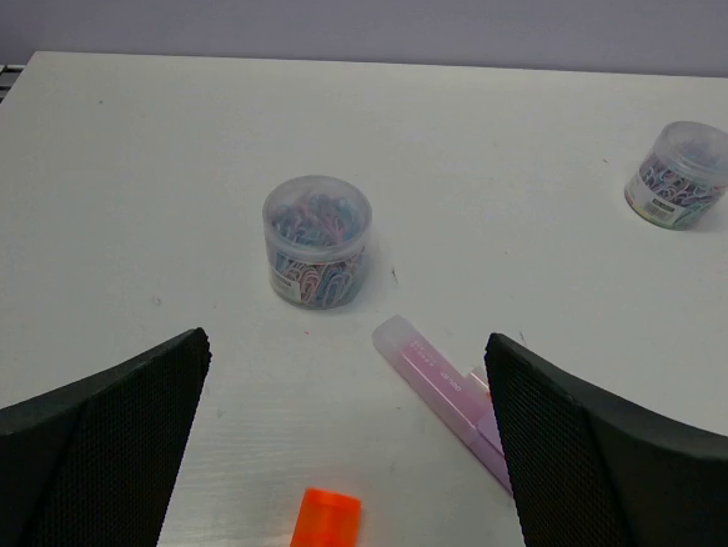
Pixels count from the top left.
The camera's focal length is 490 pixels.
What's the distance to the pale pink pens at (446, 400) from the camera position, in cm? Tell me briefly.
I'd estimate 24.5 cm.

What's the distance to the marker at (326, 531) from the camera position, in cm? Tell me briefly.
I'd estimate 19.7 cm.

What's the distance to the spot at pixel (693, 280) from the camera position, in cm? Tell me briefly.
I'd estimate 32.9 cm.

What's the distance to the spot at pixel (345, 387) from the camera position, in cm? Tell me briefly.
I'd estimate 25.5 cm.

